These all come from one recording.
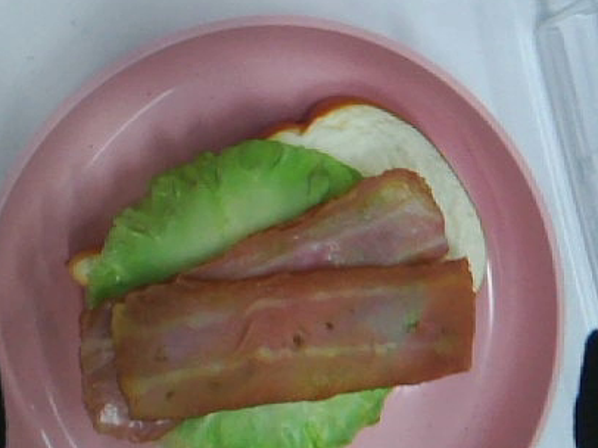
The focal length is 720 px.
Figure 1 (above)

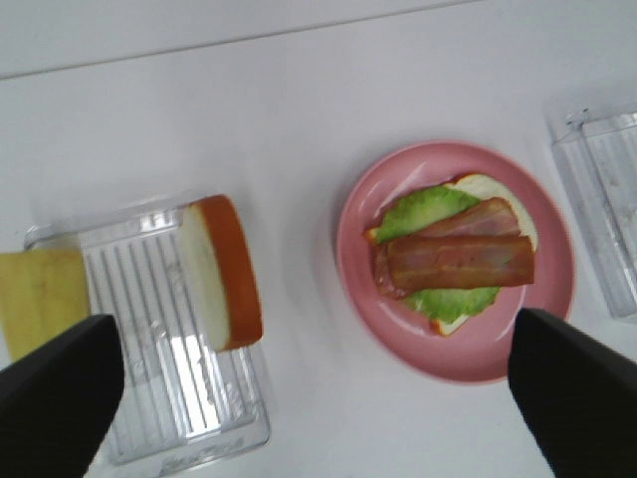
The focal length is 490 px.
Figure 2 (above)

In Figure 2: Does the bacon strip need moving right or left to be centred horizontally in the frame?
left
